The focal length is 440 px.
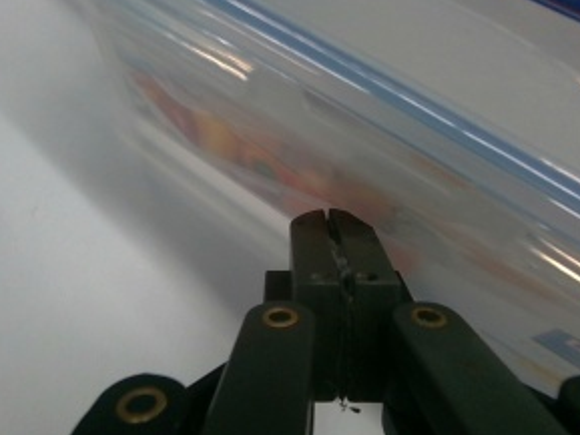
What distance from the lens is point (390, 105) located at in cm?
17.8

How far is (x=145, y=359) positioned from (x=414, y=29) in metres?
0.184

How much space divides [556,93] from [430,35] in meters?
0.063

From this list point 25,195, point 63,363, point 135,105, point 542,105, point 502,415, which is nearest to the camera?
point 502,415

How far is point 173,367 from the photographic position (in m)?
0.125

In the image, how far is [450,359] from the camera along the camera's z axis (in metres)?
0.061

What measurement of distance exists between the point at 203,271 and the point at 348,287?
70 mm

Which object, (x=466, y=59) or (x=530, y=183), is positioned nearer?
(x=530, y=183)

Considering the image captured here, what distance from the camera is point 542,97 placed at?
0.194 metres

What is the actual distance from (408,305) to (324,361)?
18 mm

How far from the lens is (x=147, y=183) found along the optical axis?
0.497ft

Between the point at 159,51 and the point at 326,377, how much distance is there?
0.491 ft

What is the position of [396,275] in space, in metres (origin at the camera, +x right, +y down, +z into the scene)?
(0.020, 0.011, 0.081)

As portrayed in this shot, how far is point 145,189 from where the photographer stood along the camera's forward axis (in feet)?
0.493

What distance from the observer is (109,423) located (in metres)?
0.053

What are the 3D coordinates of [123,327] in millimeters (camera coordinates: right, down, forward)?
(-49, 33, 129)

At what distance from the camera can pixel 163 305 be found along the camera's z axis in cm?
13.3

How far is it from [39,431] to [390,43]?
19.8 centimetres

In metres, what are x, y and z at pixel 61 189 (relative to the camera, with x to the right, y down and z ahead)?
(-0.077, -0.009, 0.147)

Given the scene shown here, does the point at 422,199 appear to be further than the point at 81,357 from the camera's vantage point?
Yes

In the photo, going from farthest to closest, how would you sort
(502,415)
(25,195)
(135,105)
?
(135,105) > (25,195) > (502,415)

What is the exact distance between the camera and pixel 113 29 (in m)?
0.180
